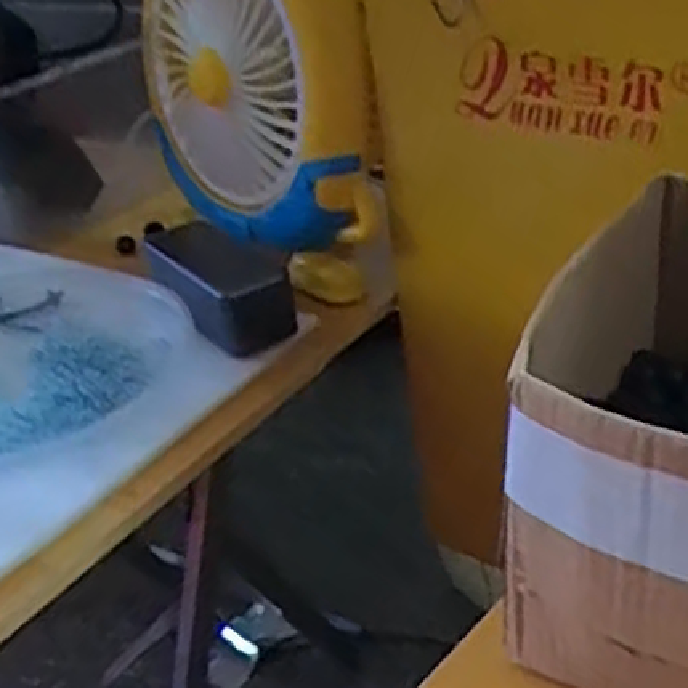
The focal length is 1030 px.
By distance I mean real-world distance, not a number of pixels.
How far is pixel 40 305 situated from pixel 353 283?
0.234 metres

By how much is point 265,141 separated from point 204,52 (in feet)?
0.236

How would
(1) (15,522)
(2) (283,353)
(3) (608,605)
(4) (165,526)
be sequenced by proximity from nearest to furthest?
1. (3) (608,605)
2. (1) (15,522)
3. (2) (283,353)
4. (4) (165,526)

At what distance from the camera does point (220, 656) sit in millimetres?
1187

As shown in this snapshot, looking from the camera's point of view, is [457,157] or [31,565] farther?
[457,157]

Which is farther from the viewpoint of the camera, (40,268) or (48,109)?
(48,109)

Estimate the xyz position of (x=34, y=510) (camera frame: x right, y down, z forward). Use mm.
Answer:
(-186, 101, 623)

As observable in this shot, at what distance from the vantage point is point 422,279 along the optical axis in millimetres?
732

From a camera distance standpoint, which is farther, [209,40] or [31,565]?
[209,40]

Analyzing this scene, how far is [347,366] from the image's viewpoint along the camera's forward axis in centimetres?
176.5

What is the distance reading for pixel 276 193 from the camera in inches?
29.42

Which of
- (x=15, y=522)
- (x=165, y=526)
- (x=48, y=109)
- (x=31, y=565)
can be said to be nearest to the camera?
(x=31, y=565)

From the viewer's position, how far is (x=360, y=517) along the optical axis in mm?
1855

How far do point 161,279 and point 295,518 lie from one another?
1150 millimetres

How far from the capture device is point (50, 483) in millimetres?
623

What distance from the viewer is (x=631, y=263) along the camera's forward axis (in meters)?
0.503

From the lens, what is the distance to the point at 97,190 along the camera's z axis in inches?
39.12

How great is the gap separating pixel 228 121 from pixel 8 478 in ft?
0.966

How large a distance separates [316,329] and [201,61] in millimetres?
203

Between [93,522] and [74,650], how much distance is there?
2.309 feet

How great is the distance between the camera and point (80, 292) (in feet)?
2.599

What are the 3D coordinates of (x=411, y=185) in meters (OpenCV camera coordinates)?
(0.045, -0.105, 0.696)

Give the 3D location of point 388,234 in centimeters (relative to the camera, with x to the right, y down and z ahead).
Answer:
(3.2, -7.7, 73.8)
